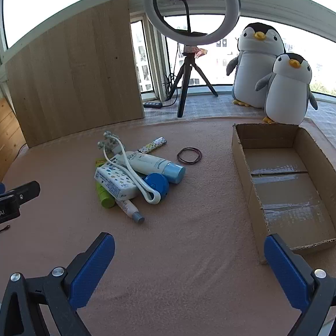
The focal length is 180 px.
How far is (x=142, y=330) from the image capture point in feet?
0.538

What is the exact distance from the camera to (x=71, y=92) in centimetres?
49.3

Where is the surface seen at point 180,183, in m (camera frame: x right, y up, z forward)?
(0.023, -0.029, 0.334)

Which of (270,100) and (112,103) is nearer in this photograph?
(270,100)

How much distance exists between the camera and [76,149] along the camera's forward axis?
0.494m

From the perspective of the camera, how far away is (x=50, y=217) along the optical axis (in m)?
0.328

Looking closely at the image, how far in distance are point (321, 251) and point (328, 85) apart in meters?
0.810

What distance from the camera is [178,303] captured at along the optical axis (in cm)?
18.8

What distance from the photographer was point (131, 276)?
22.4 centimetres

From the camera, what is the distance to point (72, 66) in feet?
1.444

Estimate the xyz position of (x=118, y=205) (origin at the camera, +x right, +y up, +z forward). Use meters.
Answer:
(-0.093, -0.069, 0.321)

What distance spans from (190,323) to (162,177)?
23.8 centimetres

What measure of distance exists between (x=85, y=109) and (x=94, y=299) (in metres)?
0.531

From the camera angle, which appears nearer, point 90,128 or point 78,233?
point 78,233

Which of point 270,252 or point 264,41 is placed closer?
point 270,252

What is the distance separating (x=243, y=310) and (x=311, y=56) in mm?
870

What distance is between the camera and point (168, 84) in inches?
21.09
